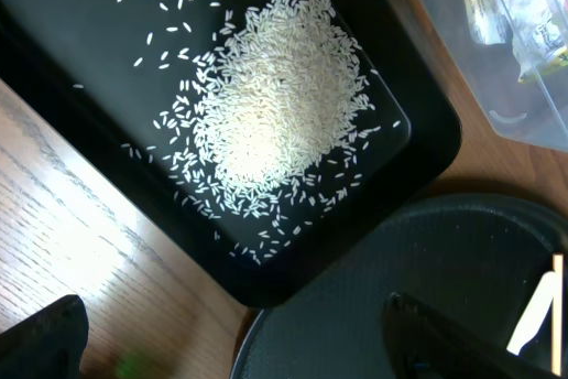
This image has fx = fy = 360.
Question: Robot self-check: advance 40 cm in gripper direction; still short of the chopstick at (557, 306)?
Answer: no

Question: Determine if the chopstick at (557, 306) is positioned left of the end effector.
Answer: no

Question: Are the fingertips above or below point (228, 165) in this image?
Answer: The fingertips appear below point (228, 165) in the image.

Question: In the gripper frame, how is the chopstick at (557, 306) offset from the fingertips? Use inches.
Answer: Go 11.7 in to the right, 6.9 in down and 7.0 in forward.

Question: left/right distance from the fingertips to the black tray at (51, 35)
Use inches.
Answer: 4.5 in to the left, roughly.

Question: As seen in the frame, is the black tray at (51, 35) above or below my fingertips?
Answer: In the frame, the black tray at (51, 35) is above the fingertips.

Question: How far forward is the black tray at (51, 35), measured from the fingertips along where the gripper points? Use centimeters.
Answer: Something like 16.4 cm.

